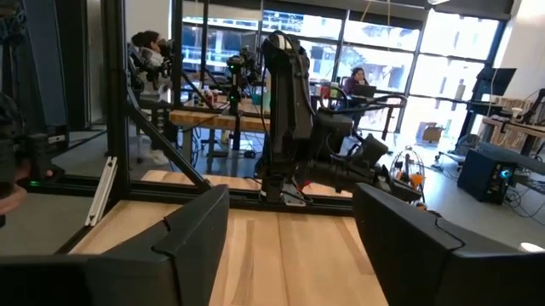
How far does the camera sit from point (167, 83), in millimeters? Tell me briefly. From where the picture was taken, point (167, 83) is about 1919 mm away.
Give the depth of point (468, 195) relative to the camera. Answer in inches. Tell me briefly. In this image, the depth of point (468, 195) is roughly 119.3 in.
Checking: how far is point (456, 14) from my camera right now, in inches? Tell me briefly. From the viewpoint of this photo, point (456, 14) is 163.1 in away.
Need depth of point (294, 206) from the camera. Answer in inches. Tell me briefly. The distance from the camera to point (294, 206) is 27.0 in.
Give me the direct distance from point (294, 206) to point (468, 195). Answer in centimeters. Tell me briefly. From point (294, 206) to point (468, 195) it is 319.2 cm.
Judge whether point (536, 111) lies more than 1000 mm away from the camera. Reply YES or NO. YES
